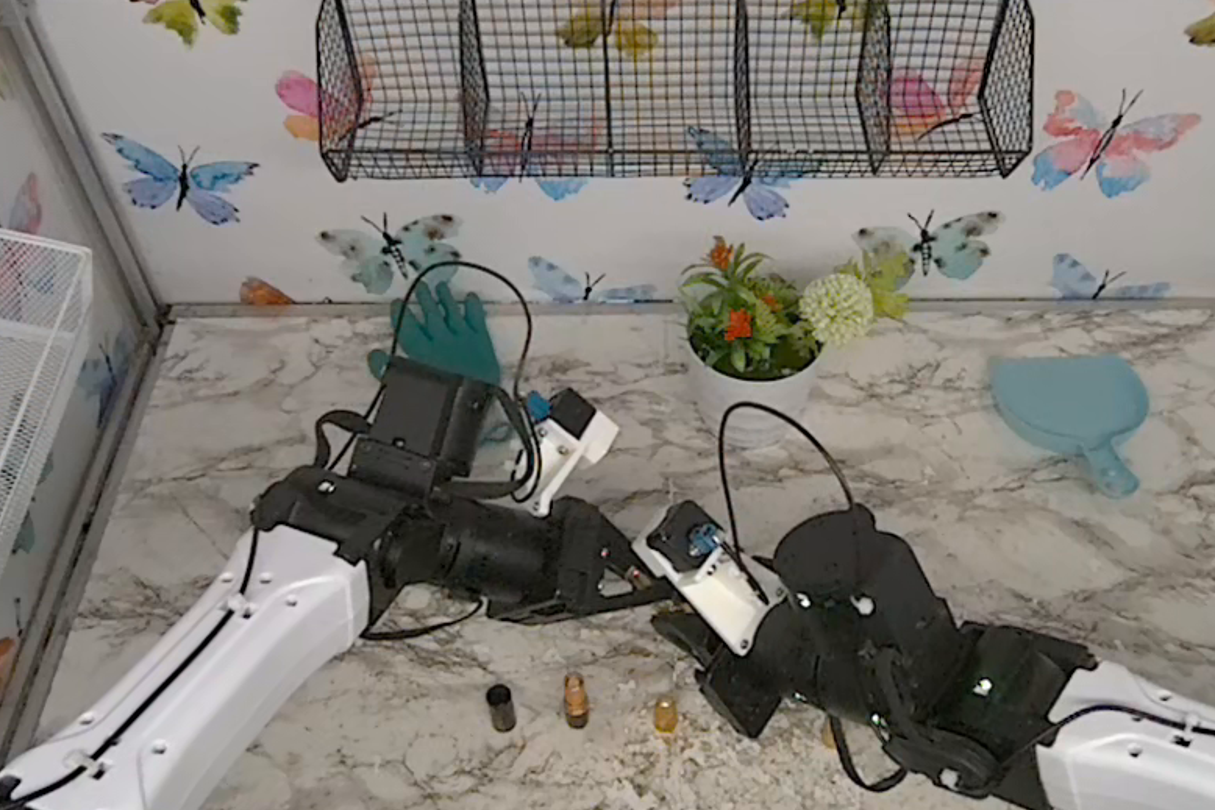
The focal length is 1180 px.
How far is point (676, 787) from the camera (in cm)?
91.2
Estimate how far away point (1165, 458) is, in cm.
111.5
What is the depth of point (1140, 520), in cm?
106.7
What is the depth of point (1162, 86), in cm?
107.9
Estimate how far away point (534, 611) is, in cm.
71.5
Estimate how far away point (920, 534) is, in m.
1.052
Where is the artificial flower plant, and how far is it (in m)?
(742, 317), 1.003 m
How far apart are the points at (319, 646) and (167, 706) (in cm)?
8.6
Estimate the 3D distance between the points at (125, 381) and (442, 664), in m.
0.519
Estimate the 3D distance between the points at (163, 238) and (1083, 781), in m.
1.020
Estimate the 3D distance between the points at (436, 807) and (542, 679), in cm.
13.1
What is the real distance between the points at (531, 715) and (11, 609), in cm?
48.8
